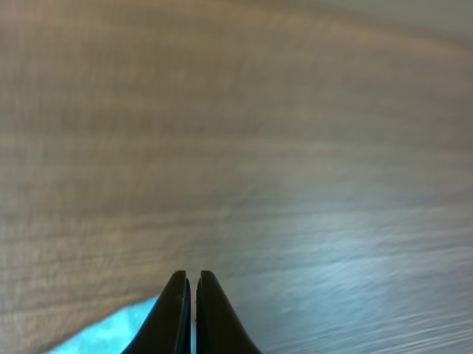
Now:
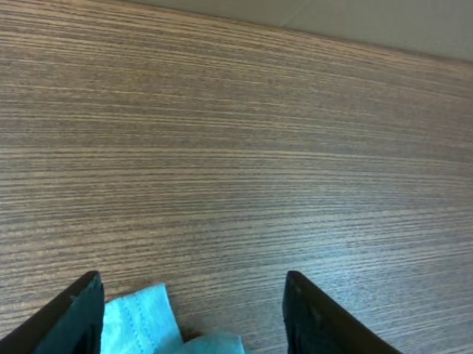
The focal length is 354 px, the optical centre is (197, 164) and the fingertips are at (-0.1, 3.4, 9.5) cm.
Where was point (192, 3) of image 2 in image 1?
out of view
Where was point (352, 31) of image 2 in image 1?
[354, 10]
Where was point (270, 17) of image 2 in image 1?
out of view
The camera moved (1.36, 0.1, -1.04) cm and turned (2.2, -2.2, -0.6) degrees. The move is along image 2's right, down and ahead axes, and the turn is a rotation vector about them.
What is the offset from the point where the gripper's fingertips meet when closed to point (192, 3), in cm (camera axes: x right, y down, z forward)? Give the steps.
In image 1: out of view, so can't triangulate
Depth by eye ≈ 22.5 cm
Right of the camera = (x - centre x) · depth / focal length = (192 - 197) · 22.5 / 354 = -0.3 cm
Down from the camera = (y - centre y) · depth / focal length = (3 - 164) · 22.5 / 354 = -10.2 cm
Offset = (right, down, depth) - fingertips = (-0.3, -10.2, 22.5) - (-0.1, 3.4, 9.5) = (-0.2, -13.6, 13.0) cm
Between the fingers? no
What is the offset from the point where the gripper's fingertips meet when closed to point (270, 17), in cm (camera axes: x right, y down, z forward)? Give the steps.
In image 1: out of view, so can't triangulate
Depth by eye ≈ 24.7 cm
Right of the camera = (x - centre x) · depth / focal length = (270 - 197) · 24.7 / 354 = 5.1 cm
Down from the camera = (y - centre y) · depth / focal length = (17 - 164) · 24.7 / 354 = -10.3 cm
Offset = (right, down, depth) - fingertips = (5.1, -10.3, 24.7) - (-0.1, 3.4, 9.5) = (5.2, -13.7, 15.2) cm
Between the fingers? no
